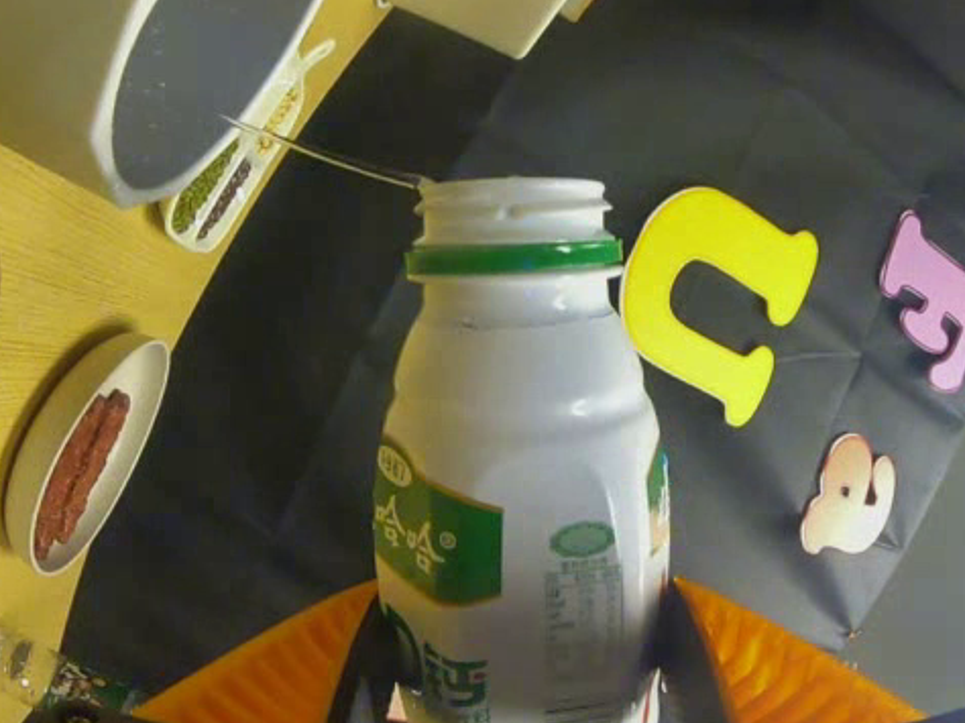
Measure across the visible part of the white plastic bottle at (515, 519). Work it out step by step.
True size ≈ 5.2 cm
Endpoints: (373, 519), (668, 519)
Size in the image = 668 − 373 = 295 px
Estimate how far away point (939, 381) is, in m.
1.230
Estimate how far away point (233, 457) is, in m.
0.766
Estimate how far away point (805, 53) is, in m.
1.061
